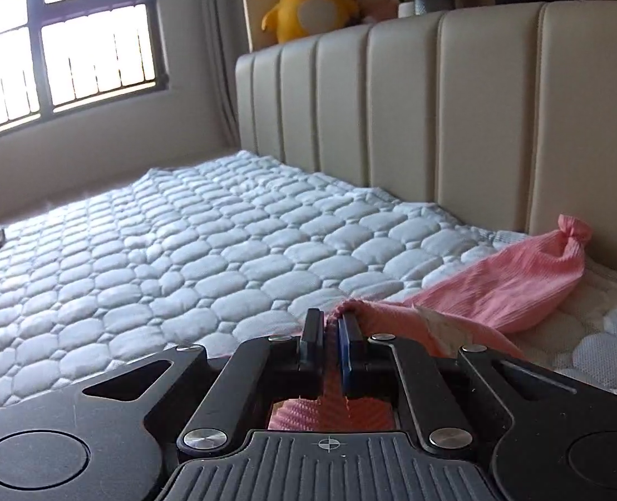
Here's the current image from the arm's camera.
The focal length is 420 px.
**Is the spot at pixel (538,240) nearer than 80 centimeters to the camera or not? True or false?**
True.

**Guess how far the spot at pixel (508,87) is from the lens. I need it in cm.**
48.7 centimeters.

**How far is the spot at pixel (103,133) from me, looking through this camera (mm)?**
1841 millimeters.

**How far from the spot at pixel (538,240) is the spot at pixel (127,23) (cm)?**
215.6 centimeters.

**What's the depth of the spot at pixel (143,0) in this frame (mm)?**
1763 millimeters.

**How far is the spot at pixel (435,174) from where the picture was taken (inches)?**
26.0 inches.

